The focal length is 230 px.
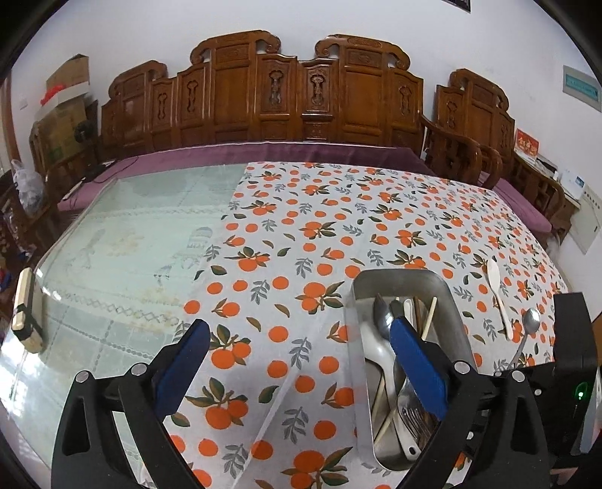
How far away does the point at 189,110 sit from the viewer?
102.3cm

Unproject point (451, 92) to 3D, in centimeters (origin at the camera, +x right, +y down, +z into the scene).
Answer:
(89.3, -96.6, 88.8)

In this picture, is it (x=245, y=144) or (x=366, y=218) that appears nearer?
(x=366, y=218)

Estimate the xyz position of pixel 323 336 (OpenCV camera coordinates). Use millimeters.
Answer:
(25, 91, 250)

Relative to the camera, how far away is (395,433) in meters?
0.16

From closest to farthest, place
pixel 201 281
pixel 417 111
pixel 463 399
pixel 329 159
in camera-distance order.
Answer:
pixel 463 399, pixel 201 281, pixel 329 159, pixel 417 111

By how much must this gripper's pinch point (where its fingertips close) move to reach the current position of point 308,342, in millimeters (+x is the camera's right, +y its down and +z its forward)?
(9, 61, 114)

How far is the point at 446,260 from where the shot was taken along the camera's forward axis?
1.118 ft

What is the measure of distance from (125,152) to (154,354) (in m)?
1.59

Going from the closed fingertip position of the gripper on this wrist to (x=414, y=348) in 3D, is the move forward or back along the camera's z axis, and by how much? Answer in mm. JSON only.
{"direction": "back", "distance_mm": 46}

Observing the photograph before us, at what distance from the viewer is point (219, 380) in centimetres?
20.7

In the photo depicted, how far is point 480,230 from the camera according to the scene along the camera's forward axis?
41.6 cm

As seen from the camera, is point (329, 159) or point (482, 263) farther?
point (329, 159)

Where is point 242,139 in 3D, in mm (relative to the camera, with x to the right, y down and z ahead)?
(-316, -633, 1115)

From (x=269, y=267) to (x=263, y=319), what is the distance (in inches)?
3.25

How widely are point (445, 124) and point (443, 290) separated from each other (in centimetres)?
131.6

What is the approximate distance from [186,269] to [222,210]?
0.15 m

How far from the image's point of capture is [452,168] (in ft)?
2.51

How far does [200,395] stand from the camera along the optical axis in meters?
0.19

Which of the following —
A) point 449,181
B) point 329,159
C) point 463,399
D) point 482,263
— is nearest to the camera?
point 463,399

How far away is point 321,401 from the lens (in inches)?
7.72

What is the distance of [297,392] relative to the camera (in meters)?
0.20

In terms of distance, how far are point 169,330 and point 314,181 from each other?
428 millimetres

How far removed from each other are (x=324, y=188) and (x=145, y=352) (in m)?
0.46

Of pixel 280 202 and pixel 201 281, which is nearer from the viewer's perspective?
pixel 201 281

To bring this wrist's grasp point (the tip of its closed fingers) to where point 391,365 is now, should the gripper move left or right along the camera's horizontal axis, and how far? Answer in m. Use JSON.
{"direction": "right", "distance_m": 0.093}

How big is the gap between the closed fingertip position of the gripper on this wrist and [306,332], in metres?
0.13
